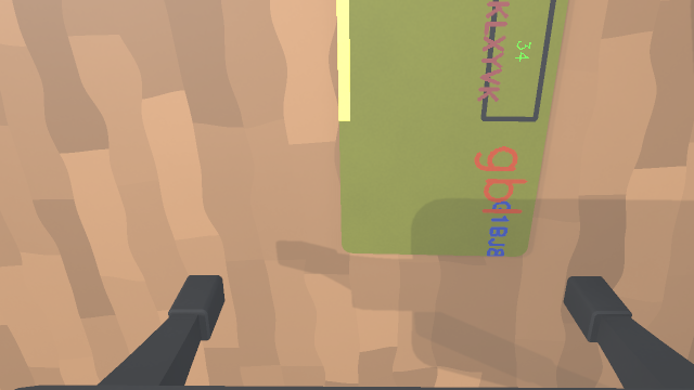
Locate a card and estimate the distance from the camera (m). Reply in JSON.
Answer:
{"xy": [444, 122], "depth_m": 0.138}

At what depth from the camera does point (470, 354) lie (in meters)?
0.173

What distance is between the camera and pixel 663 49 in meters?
0.127

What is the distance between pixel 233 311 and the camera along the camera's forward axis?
171mm

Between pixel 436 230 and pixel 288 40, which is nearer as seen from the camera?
pixel 288 40

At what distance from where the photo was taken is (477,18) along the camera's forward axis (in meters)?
0.126

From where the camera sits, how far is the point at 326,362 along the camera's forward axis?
17.8cm

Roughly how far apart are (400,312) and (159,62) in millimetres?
101

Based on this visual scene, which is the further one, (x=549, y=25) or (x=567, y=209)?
(x=567, y=209)

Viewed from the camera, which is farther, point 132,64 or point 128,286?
point 128,286

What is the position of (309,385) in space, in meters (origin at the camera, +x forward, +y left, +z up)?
(0.183, 0.013, -0.066)

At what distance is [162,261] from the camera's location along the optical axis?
16.4 centimetres

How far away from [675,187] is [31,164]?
7.05 inches

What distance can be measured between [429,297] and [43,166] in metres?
0.120

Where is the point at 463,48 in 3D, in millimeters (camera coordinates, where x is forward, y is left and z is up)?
(129, -28, 36)

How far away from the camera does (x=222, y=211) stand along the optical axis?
15.4cm

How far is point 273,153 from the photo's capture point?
0.145m

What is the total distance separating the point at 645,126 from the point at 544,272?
4.9 centimetres
